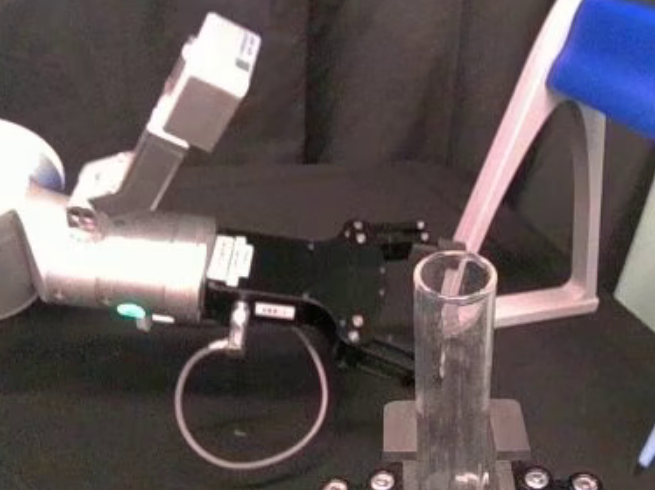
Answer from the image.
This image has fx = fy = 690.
Input: How far into the scene is point 27,247, counting from the camera?
Output: Roughly 361 millimeters.
Input: In this picture, how far from the camera is point 638,296?
Output: That's 1022 millimeters.
Input: How far is the tube near 454,371 located from point 638,296?
Output: Approximately 999 millimeters.
Input: Under 310 millimeters from the camera, point 288,228?
Output: no
Input: Tell me how far it is between point 288,228 and point 566,193.
Output: I get 423 millimeters.
